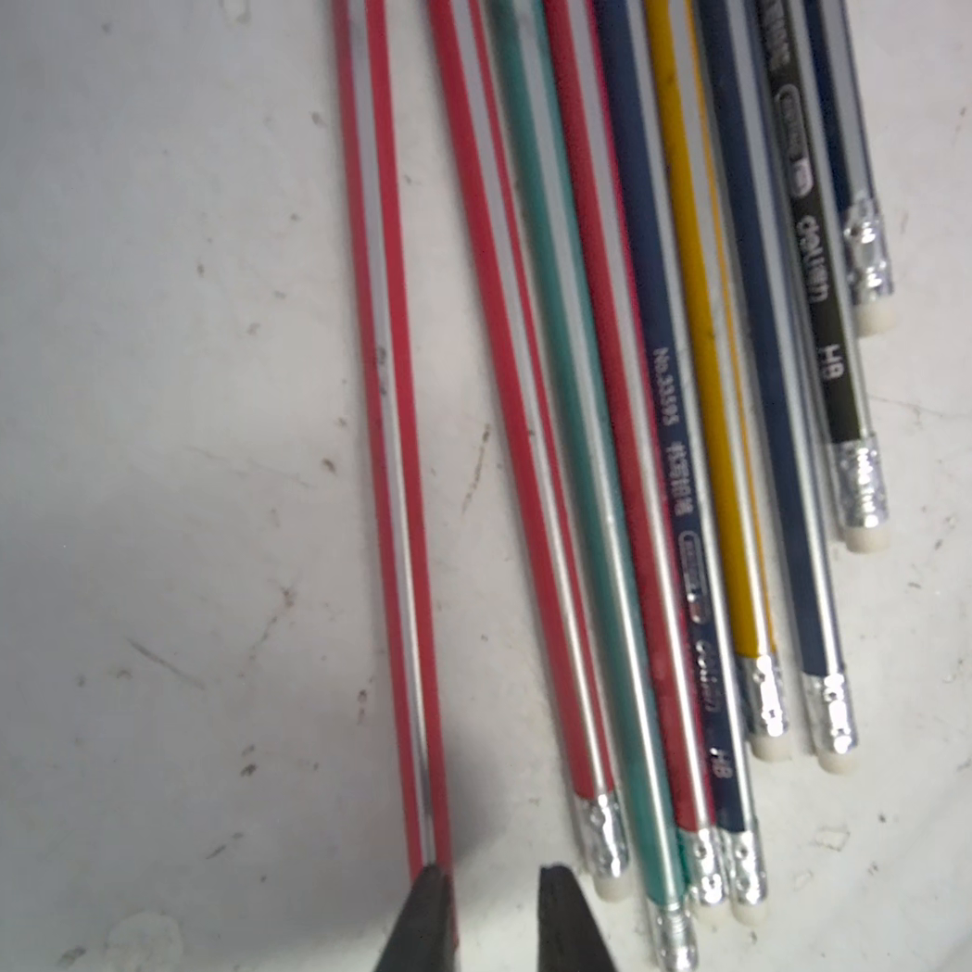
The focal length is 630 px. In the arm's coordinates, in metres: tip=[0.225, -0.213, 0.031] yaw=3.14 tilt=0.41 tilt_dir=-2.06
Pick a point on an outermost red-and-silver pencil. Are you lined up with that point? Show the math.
Outermost red-and-silver pencil: at (397, 461)
Going straight down, the gripper lands at: (487, 839)
Offset right in the image ~ -0.014 m
Offset up in the image ~ 0.063 m
Image right, in the arm's axes = (cos(yaw), sin(yaw)) = (cos(3.14), sin(3.14)) = (-1.000, 0.002)
Image up, in the arm's axes = (-sin(yaw), cos(yaw)) = (-0.002, -1.000)
Move = offset right * image right + offset up * image up = -0.014 * (-1.000, 0.002) + 0.063 * (-0.002, -1.000) = (0.014, -0.063) m
New position = tip + move = (0.225, -0.213) + (0.014, -0.063) = (0.239, -0.276) m
Length of the move = sqrt(0.014**2 + (-0.063)**2) = 0.065 m
Lined up (within 0.02 m)? 0.065 >= 0.02, so no
